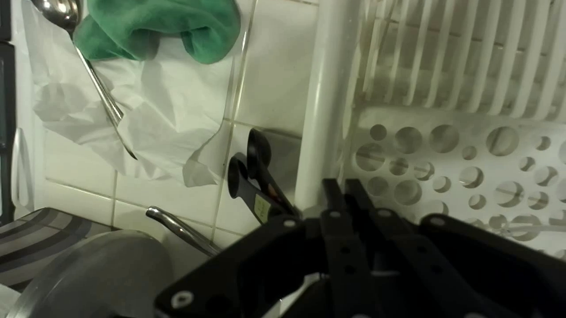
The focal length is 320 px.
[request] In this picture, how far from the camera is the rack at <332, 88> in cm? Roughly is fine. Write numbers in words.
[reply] Seventeen centimetres.
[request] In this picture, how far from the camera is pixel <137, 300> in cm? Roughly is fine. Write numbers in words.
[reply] Thirty centimetres.
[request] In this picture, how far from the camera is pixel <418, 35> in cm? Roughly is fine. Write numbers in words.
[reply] Twenty-five centimetres.
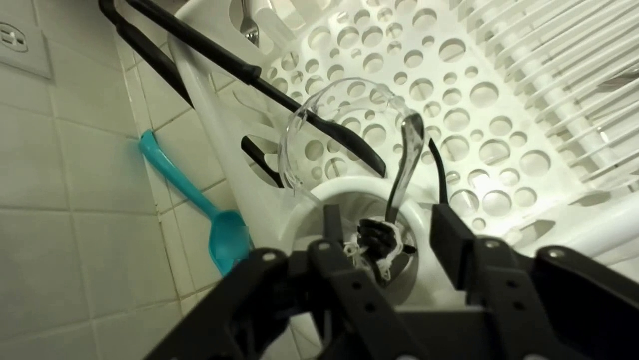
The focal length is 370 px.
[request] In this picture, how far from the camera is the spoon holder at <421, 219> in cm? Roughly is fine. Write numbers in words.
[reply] Twenty-five centimetres.
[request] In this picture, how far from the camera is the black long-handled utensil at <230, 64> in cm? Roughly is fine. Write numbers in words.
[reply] Thirty-two centimetres.
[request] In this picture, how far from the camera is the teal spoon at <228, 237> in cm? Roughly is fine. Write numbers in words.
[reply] Forty-two centimetres.
